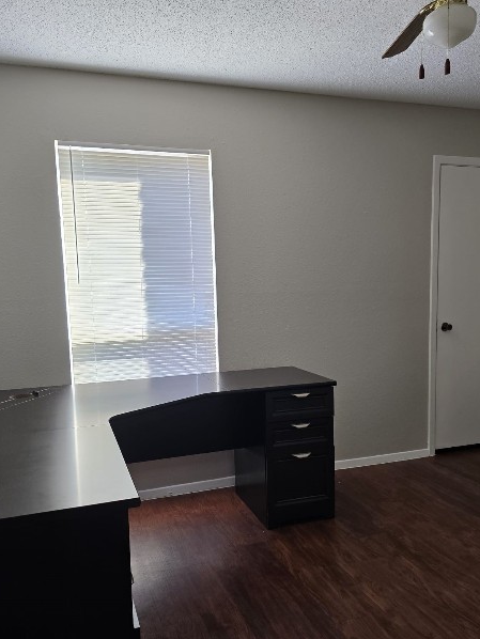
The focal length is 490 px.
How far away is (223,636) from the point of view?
1.87m

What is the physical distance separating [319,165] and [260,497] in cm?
223

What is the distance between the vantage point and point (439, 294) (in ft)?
12.5

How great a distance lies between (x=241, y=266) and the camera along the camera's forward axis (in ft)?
10.7

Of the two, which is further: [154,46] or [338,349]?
[338,349]

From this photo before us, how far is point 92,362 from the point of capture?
3.01 m

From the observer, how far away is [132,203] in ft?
9.97

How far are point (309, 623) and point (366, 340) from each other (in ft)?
6.94

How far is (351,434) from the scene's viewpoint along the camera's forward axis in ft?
11.9

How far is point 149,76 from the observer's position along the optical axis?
299 cm

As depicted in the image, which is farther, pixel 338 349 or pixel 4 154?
pixel 338 349

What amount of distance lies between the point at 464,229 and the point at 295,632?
3129 millimetres

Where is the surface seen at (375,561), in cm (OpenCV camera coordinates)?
(66, 119, 236)

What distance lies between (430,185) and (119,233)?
232cm

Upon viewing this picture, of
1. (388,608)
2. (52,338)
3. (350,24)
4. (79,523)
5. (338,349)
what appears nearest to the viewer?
(79,523)

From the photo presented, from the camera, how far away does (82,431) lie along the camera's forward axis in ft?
6.13

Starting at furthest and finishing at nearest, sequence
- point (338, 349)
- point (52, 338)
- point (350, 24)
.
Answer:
point (338, 349) > point (52, 338) > point (350, 24)

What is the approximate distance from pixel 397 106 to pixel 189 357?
2.32 m

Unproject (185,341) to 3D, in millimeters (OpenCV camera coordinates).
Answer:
(-357, 146, 3194)

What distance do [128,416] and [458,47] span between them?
2536 millimetres

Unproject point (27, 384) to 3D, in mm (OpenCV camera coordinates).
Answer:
(-1262, 385, 2878)

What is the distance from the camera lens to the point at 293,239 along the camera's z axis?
3.39m

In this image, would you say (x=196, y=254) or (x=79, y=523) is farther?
(x=196, y=254)
